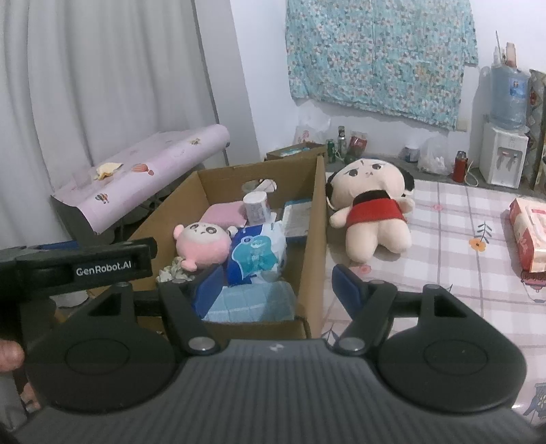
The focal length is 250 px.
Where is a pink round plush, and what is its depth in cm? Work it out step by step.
Location: (201, 244)
Edges: (176, 250), (230, 237)
Size in the image = √((230 - 176)² + (250 - 237)²) = 56 px
Real size ≈ 9.7 cm
Distance = focal length × real size / size in the image = 250 × 9.7 / 56 = 43.3 cm
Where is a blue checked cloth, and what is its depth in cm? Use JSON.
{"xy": [253, 302], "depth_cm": 32.4}
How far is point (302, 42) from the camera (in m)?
1.507
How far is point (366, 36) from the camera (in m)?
1.291
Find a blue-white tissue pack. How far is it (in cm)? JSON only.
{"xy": [256, 254], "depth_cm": 37.9}
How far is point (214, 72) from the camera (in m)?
1.367
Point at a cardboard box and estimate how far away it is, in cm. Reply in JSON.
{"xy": [316, 219], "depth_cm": 30.2}
